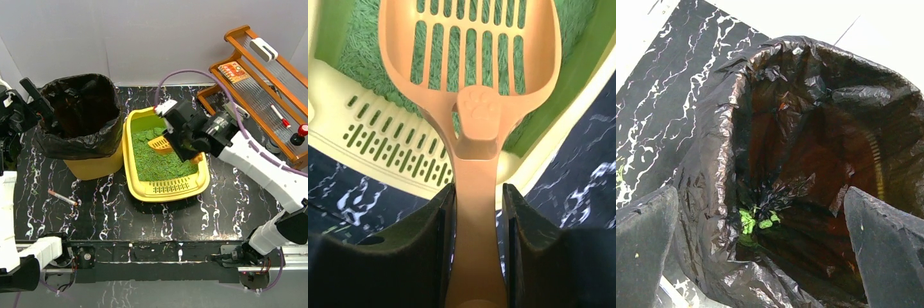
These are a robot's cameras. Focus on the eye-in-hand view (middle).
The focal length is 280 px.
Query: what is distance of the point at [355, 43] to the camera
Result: 325 mm
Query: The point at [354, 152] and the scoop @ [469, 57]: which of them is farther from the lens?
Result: the point at [354, 152]
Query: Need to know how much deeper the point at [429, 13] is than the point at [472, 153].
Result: 49 mm
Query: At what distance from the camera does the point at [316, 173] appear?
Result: 376 mm
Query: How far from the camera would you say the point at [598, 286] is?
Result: 29 mm
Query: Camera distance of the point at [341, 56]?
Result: 330 mm
